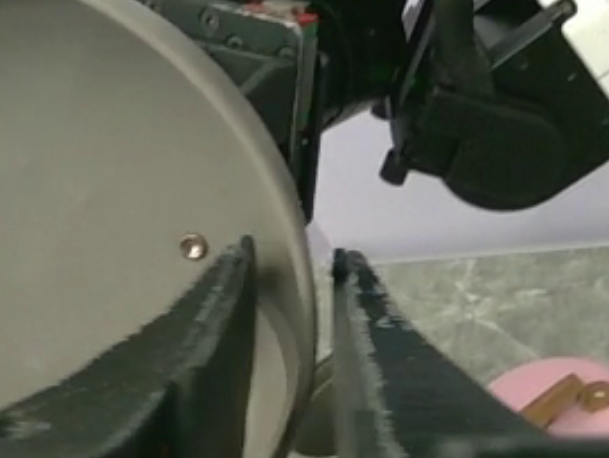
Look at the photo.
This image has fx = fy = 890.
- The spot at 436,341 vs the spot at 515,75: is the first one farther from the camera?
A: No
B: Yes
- B
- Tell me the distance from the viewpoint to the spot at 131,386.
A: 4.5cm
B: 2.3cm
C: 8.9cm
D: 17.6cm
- C
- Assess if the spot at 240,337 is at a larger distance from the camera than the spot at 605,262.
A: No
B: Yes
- A
